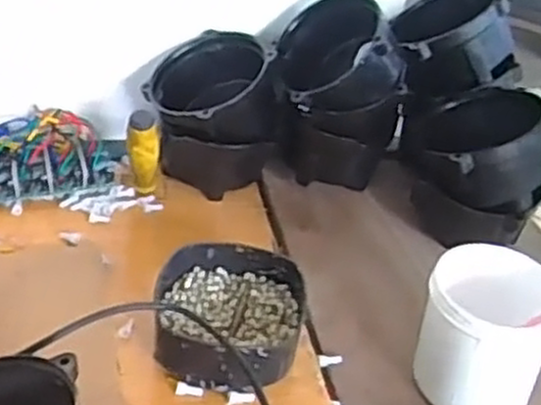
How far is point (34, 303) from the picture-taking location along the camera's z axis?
0.677 m

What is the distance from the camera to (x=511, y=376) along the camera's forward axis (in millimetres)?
599

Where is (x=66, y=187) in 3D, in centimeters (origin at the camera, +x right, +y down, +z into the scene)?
(-20.7, -1.6, 79.3)

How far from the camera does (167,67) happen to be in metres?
0.827

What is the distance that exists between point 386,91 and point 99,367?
386 mm

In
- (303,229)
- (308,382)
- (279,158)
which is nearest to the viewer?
(308,382)

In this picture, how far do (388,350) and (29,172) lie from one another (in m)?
0.399

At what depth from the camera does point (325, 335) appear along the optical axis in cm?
69.6

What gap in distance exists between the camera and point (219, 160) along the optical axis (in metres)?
0.809

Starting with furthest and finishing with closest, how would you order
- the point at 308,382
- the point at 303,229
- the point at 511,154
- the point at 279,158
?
the point at 279,158, the point at 303,229, the point at 511,154, the point at 308,382

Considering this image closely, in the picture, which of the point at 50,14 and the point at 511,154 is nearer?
the point at 511,154

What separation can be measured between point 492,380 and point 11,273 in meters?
0.418

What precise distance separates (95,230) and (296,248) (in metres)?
0.200

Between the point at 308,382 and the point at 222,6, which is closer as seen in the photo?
the point at 308,382

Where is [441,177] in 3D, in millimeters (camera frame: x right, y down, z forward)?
(162, -24, 738)

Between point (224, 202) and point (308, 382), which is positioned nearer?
point (308, 382)

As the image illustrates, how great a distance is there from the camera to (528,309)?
592mm

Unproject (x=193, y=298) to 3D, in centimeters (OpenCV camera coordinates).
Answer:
(-6.4, 8.0, 66.0)

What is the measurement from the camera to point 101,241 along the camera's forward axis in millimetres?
755

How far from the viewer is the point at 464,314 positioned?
0.572 m

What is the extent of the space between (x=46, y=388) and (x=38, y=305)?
0.525 feet

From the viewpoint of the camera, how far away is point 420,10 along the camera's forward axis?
902mm

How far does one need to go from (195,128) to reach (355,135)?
16.2 centimetres
